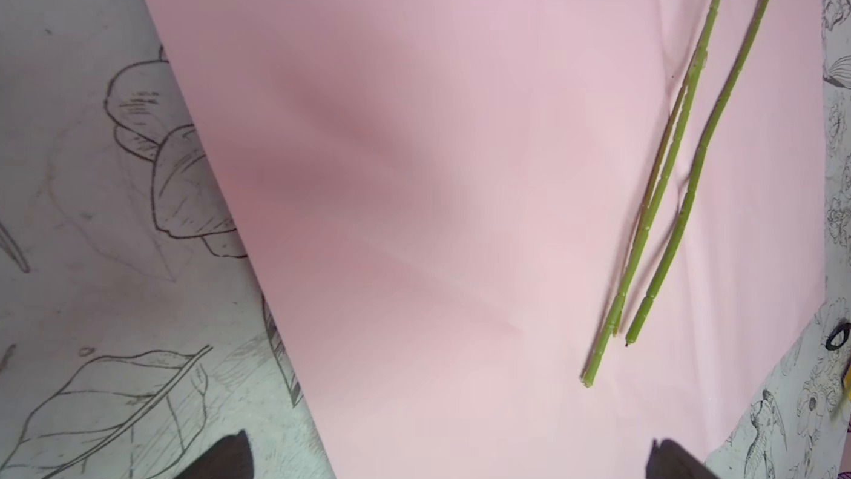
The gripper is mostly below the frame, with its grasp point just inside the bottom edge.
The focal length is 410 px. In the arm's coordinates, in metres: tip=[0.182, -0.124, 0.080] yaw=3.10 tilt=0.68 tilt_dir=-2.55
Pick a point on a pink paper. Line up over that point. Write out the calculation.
Pink paper: pixel (427, 40)
Where the gripper would land: (336, 359)
Error right in the picture ≈ 0.038 m
Error up in the picture ≈ 0.115 m
Picture right, in the arm's axes = (cos(yaw), sin(yaw)) = (cos(3.10), sin(3.10)) = (-0.999, 0.042)
Picture up, in the arm's axes = (-sin(yaw), cos(yaw)) = (-0.042, -0.999)
Move = error right · picture right + error up · picture up = 0.038 · (-0.999, 0.042) + 0.115 · (-0.042, -0.999) = (-0.043, -0.113) m
Target = tip + move = (0.182, -0.124) + (-0.043, -0.113) = (0.139, -0.237) m
Distance to move = √((-0.043)² + (-0.113)²) = 0.121 m
Lined up before moving (within 0.02 m)? 0.121 ≥ 0.02, so no
